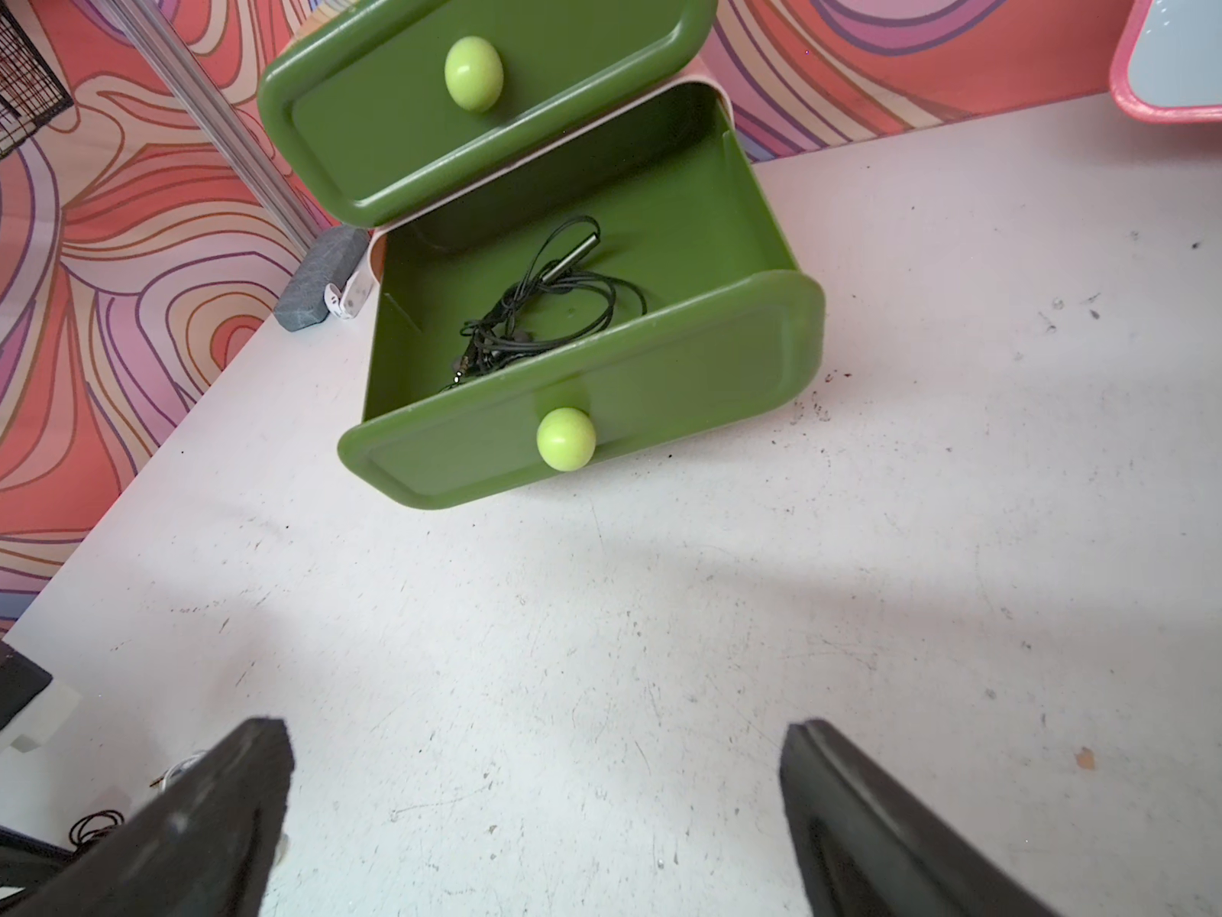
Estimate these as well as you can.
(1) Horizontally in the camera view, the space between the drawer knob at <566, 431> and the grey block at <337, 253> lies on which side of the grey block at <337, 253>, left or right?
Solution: Right
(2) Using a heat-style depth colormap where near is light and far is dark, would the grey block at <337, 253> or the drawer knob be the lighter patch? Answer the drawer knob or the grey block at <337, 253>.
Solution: The drawer knob
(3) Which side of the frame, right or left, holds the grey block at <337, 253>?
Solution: Left
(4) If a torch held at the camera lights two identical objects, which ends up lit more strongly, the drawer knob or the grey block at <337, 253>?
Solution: The drawer knob
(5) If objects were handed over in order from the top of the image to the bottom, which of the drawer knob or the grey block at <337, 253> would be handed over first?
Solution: The grey block
